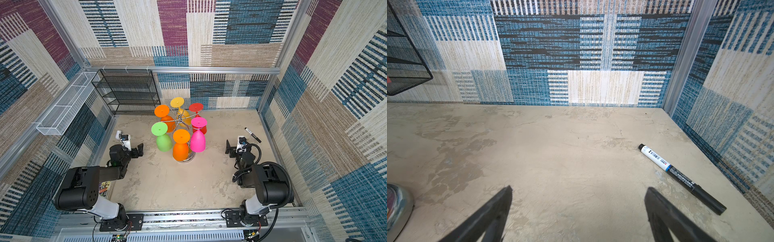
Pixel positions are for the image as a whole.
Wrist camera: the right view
Is the black-and-white marker at (680, 176) leftward or rightward of the gripper? Right
Is the gripper going to be short of the black-and-white marker at (680, 176) even after moving 190mm in the direction it points? (yes/no) No
